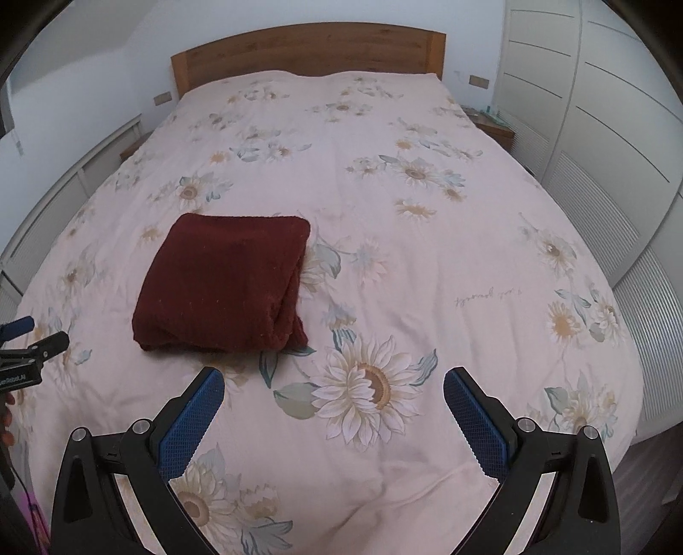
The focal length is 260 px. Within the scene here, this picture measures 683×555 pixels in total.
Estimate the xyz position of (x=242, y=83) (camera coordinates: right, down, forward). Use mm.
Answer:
(-519, -1142, 1054)

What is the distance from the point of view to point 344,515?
21.0 cm

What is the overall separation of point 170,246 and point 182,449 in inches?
14.49

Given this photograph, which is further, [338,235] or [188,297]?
[338,235]

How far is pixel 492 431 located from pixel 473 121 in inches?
74.12

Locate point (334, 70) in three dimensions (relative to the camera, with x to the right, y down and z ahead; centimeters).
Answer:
(-1.8, -140.1, 124.6)

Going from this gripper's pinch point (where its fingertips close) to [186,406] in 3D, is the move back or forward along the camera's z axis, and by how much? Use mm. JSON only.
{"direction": "back", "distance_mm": 56}

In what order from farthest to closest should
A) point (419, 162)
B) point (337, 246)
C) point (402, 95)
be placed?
1. point (402, 95)
2. point (419, 162)
3. point (337, 246)

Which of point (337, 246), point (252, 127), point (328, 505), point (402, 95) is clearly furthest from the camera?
point (402, 95)

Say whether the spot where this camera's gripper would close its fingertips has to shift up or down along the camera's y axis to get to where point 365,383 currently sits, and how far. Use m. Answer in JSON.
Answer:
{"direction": "down", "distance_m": 0.075}

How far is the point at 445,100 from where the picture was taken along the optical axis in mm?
1044

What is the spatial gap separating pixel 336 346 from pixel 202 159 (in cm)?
74.1

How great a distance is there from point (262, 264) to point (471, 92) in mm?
2116

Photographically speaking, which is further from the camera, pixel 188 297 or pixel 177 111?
pixel 177 111

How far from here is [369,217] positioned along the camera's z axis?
47.4 cm

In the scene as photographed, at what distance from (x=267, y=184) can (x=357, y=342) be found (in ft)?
1.386

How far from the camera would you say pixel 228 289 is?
294mm

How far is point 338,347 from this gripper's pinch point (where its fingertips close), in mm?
206

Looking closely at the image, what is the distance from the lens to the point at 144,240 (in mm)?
460

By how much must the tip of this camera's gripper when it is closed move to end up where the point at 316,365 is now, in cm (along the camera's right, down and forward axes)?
(-2.6, 5.6, 18.9)

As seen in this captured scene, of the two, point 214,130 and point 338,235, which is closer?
point 338,235

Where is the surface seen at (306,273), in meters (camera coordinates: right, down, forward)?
(-0.046, -0.027, 0.400)

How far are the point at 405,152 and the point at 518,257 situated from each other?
0.437m

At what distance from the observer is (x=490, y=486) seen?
0.208m

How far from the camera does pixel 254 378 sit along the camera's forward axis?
308mm

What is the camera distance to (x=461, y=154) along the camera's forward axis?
26.83 inches

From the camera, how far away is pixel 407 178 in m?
0.561
